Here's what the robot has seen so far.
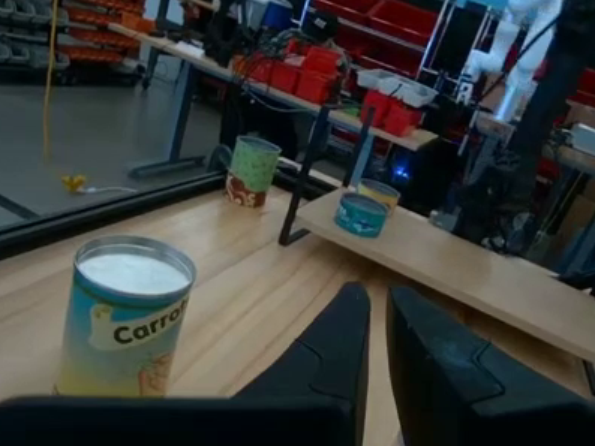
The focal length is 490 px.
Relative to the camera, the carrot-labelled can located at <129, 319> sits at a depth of 0.269 meters.
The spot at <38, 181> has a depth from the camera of 2.519 meters.
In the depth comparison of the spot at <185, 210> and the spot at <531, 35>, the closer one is the spot at <185, 210>.
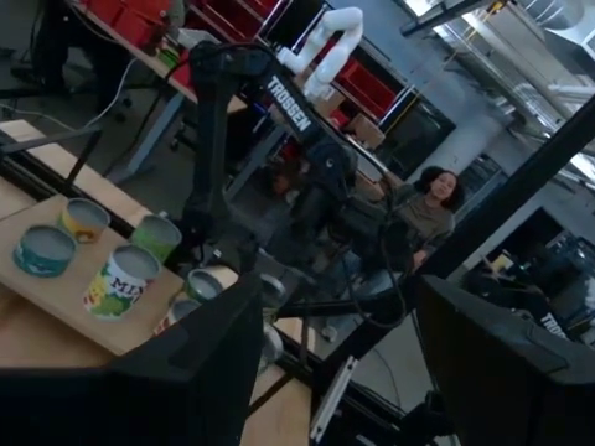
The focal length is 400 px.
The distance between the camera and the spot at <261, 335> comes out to 0.099 meters.
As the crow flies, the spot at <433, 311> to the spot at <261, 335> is 0.042 meters.
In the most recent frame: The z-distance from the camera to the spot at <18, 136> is 0.753 meters.
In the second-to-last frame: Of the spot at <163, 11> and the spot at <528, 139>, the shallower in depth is the spot at <528, 139>.
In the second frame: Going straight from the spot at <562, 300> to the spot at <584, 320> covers 0.316 meters.
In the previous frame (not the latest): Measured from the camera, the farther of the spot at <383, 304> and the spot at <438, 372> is the spot at <383, 304>.
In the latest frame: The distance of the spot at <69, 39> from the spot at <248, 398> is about 3.067 meters.
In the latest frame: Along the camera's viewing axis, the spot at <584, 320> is 4.023 meters out.
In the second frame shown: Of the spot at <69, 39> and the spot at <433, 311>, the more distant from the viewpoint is the spot at <69, 39>.
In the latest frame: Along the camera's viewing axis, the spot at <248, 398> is 0.090 meters out.
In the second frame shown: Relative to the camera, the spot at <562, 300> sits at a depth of 4.292 meters.
